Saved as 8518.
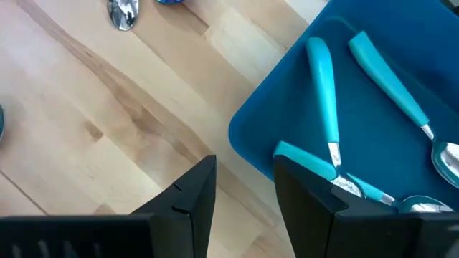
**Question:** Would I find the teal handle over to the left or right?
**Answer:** right

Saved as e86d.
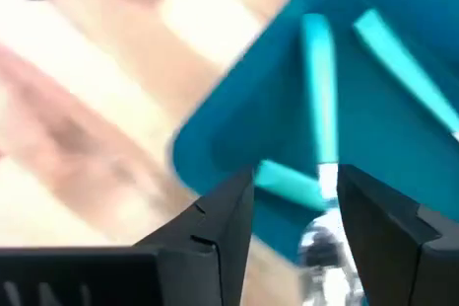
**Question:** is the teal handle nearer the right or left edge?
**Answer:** right

